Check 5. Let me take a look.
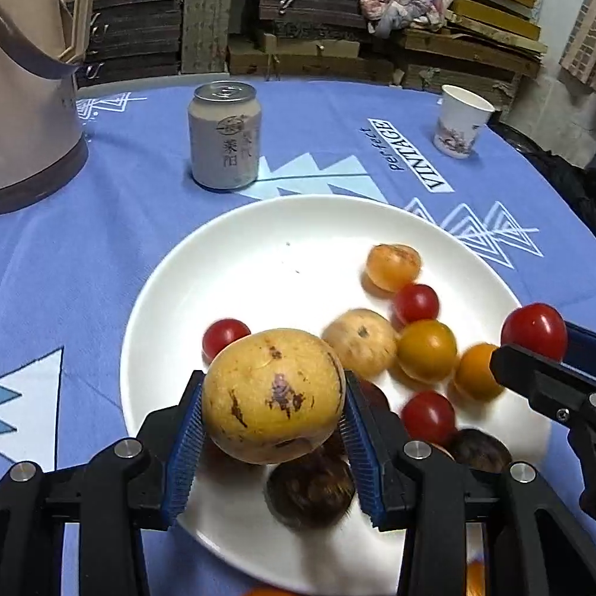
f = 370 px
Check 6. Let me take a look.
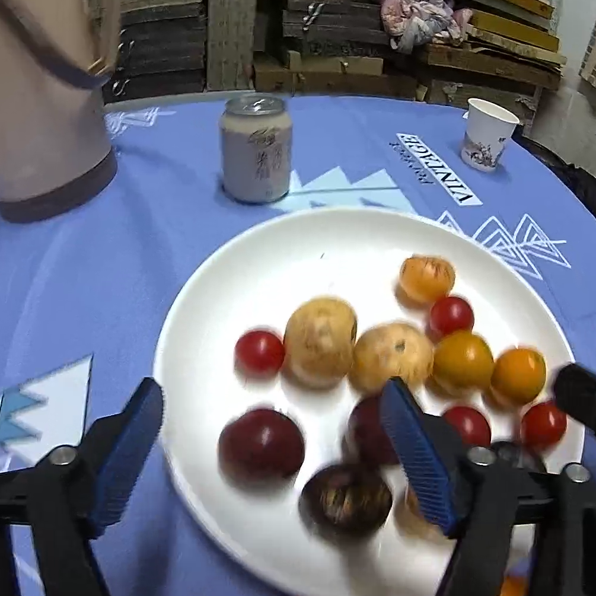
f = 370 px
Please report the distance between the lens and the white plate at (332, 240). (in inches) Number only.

10.5

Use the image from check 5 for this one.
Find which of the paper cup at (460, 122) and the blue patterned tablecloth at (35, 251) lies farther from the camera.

paper cup

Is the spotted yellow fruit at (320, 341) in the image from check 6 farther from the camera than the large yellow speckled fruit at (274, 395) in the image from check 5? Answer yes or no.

Yes

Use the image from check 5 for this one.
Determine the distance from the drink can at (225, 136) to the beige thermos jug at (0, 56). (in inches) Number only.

8.6

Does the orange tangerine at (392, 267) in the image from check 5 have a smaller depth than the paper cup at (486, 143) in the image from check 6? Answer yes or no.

Yes

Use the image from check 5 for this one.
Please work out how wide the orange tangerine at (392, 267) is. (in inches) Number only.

1.5

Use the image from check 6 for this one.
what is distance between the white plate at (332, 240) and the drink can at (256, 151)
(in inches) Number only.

4.0

